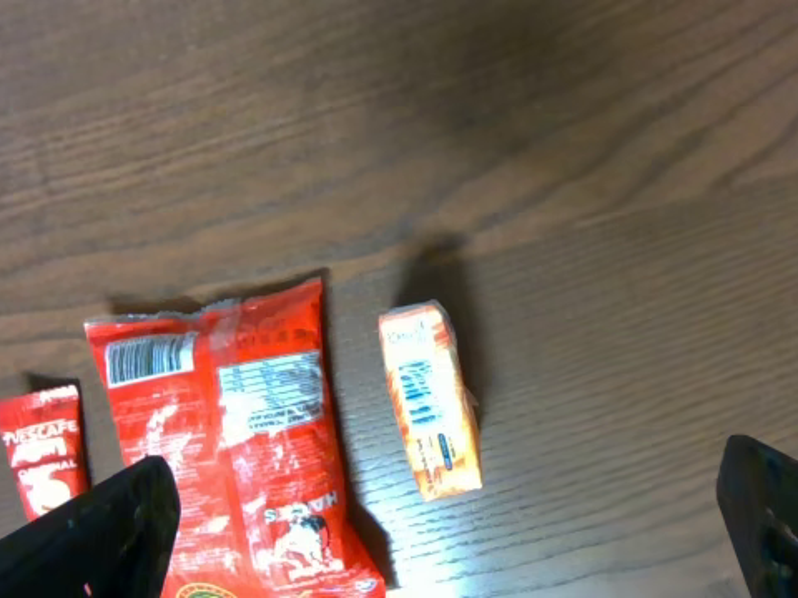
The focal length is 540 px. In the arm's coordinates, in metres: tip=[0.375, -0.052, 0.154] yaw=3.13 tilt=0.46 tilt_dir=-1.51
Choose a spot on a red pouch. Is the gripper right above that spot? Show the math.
Red pouch: at (37, 417)
Where the gripper would land: (445, 396)
Error right in the image ≈ -0.199 m
Error up in the image ≈ -0.020 m
Image right, in the arm's axes = (cos(yaw), sin(yaw)) = (cos(3.13), sin(3.13)) = (-1.000, 0.012)
Image up, in the arm's axes = (-sin(yaw), cos(yaw)) = (-0.012, -1.000)
Move = error right * image right + error up * image up = -0.199 * (-1.000, 0.012) + (-0.020) * (-0.012, -1.000) = (0.199, 0.018) m
Goal = tip + move = (0.375, -0.052) + (0.199, 0.018) = (0.574, -0.034) m
Length of the move = sqrt(0.199^2 + 0.018^2) = 0.200 m
Lined up (within 0.02 m)? 0.200 >= 0.02, so no
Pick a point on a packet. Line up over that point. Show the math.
Packet: at (426, 387)
Where the gripper would land: (445, 396)
Error right in the image ≈ -0.008 m
Error up in the image ≈ 0.004 m
Image right, in the arm's axes = (cos(yaw), sin(yaw)) = (cos(3.13), sin(3.13)) = (-1.000, 0.012)
Image up, in the arm's axes = (-sin(yaw), cos(yaw)) = (-0.012, -1.000)
Move = error right * image right + error up * image up = -0.008 * (-1.000, 0.012) + 0.004 * (-0.012, -1.000) = (0.008, -0.004) m
Goal = tip + move = (0.375, -0.052) + (0.008, -0.004) = (0.383, -0.056) m
Length of the move = sqrt(0.008^2 + (-0.004)^2) = 0.009 m
Lined up before the move (within 0.02 m)? 0.009 < 0.02, so yes
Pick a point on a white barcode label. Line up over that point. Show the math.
White barcode label: at (145, 357)
Where the gripper would land: (445, 396)
Error right in the image ≈ -0.132 m
Error up in the image ≈ 0.011 m
Image right, in the arm's axes = (cos(yaw), sin(yaw)) = (cos(3.13), sin(3.13)) = (-1.000, 0.012)
Image up, in the arm's axes = (-sin(yaw), cos(yaw)) = (-0.012, -1.000)
Move = error right * image right + error up * image up = -0.132 * (-1.000, 0.012) + 0.011 * (-0.012, -1.000) = (0.132, -0.013) m
Goal = tip + move = (0.375, -0.052) + (0.132, -0.013) = (0.507, -0.065) m
Length of the move = sqrt(0.132^2 + (-0.013)^2) = 0.133 m
Lined up before the move (within 0.02 m)? 0.133 >= 0.02, so no
